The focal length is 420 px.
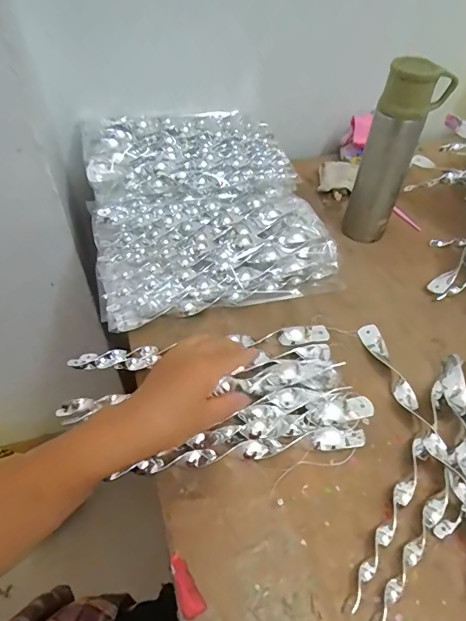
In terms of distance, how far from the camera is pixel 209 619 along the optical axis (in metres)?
0.327

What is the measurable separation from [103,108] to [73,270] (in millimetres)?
448

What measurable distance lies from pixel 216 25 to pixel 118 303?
839 millimetres

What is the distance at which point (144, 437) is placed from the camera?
31.7 cm

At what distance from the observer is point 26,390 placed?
35.20 inches

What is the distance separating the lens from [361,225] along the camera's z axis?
2.117ft

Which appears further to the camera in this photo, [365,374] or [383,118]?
[383,118]

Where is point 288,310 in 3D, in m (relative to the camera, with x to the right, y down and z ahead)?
(0.072, 0.000, 0.542)

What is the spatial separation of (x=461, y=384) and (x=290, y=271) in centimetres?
24.4

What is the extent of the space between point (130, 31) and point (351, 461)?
2.965ft

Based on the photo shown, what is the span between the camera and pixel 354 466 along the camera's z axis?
16.32 inches

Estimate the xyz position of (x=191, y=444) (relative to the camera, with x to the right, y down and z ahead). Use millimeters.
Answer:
(-40, 129, 398)

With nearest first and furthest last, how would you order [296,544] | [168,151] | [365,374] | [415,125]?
1. [296,544]
2. [365,374]
3. [415,125]
4. [168,151]

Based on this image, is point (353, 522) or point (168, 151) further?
point (168, 151)

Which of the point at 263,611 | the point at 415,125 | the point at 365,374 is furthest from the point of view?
the point at 415,125

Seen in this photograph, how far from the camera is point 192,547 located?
1.174 ft

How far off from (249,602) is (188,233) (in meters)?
0.398

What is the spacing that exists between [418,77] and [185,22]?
653mm

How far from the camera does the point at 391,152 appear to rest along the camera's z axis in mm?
568

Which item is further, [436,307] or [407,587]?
[436,307]

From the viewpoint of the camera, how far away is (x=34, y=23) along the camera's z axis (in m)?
0.654

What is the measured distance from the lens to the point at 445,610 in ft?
1.104

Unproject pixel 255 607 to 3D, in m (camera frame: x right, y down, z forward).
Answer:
(0.018, 0.238, 0.333)
